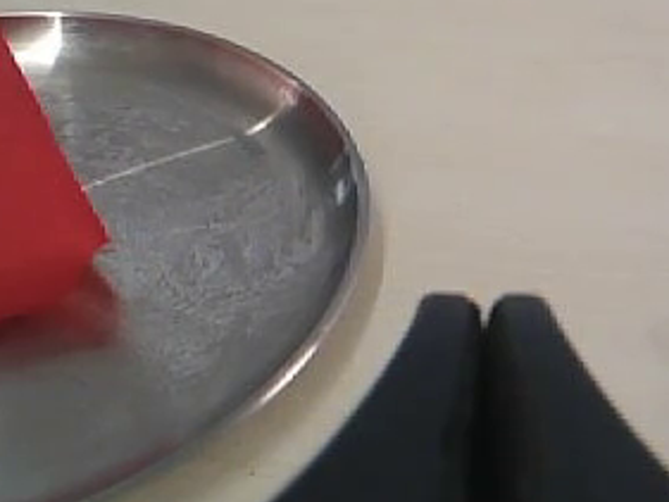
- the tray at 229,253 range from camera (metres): 0.408
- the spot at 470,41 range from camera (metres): 0.520
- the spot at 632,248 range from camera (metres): 0.412
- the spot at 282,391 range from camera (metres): 0.354
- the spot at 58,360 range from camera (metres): 0.376
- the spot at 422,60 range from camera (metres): 0.507
